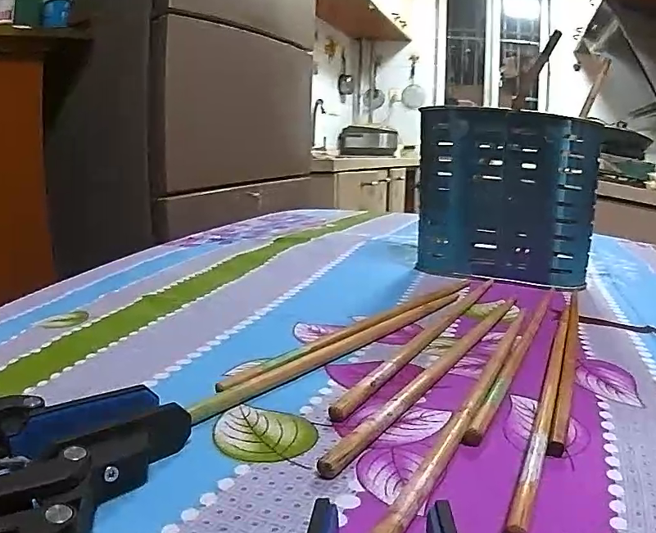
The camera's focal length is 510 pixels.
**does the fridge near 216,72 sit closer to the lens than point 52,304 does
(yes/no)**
no

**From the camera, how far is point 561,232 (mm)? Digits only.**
367

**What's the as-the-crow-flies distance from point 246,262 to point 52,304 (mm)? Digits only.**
177

